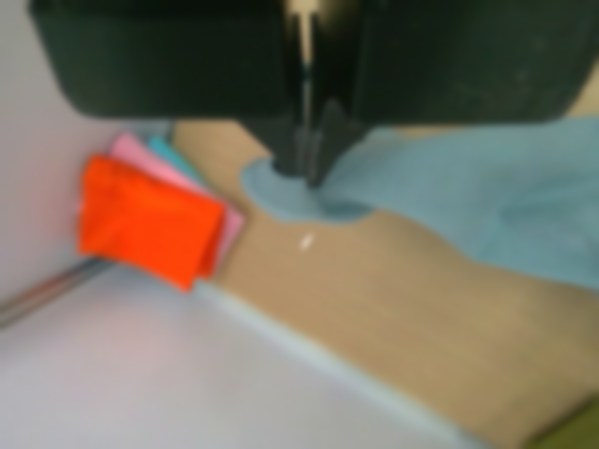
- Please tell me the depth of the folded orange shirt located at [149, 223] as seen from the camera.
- Around 0.583 m.
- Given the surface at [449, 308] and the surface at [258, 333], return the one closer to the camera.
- The surface at [449, 308].
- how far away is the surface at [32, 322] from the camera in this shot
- Around 0.570 m.
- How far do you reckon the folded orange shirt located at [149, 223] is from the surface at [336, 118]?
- Around 0.562 m.
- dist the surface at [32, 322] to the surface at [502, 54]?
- Around 0.713 m.
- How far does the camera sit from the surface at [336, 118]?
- Around 0.077 m.
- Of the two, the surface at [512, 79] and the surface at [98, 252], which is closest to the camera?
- The surface at [512, 79].
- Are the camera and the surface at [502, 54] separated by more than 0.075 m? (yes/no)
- No.
